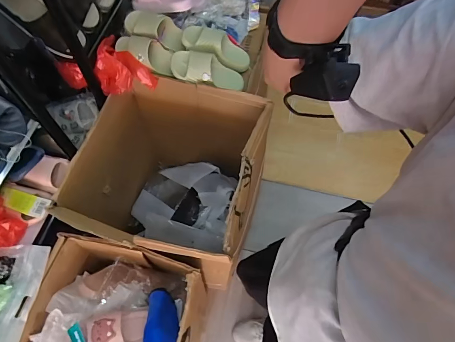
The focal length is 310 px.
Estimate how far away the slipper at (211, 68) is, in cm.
99.1
